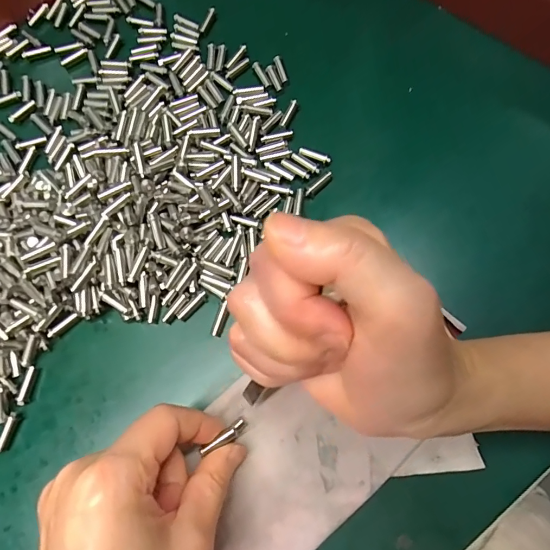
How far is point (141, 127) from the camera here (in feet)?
0.877

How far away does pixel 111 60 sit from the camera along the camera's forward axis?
292mm

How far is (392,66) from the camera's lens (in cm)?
38.1

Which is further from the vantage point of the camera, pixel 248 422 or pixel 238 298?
pixel 248 422

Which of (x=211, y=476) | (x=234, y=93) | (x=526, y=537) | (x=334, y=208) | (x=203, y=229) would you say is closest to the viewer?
(x=211, y=476)

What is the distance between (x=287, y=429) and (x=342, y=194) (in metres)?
0.351

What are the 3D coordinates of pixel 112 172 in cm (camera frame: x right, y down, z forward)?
(-10.0, -6.3, 25.5)

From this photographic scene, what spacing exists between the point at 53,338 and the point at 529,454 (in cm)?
25.8

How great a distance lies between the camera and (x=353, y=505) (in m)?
0.205

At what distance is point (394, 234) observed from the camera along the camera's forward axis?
502 mm

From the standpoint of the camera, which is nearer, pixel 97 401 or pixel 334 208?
pixel 97 401

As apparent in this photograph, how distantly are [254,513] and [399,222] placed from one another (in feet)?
1.202

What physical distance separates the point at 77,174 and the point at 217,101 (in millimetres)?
102

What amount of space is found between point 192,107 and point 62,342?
0.169 meters

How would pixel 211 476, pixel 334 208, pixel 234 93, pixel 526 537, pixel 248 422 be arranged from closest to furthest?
pixel 211 476
pixel 248 422
pixel 234 93
pixel 526 537
pixel 334 208

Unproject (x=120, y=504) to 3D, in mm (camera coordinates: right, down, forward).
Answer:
(-55, 81, 147)

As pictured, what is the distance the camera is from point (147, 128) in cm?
26.7

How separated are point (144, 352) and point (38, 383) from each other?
0.199 feet

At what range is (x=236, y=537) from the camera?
0.675 ft

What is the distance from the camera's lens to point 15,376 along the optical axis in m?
0.234

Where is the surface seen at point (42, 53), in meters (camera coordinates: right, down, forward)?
(-0.166, -0.159, 0.298)

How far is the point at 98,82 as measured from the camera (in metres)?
0.286
